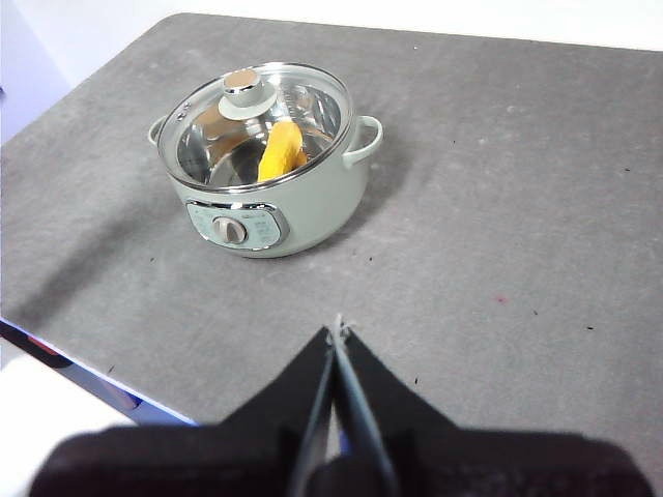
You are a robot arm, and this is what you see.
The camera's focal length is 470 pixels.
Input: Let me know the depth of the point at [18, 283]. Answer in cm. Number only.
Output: 64.1
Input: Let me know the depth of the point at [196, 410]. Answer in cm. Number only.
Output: 48.9
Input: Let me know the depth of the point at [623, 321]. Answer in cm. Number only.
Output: 47.1
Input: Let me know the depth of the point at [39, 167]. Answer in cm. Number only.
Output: 79.7
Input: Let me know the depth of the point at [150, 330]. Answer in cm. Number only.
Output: 55.8
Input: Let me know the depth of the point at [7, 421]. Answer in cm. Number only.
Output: 51.5
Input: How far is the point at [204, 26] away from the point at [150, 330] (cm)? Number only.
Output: 75.3
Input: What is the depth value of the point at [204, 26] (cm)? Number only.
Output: 102.8
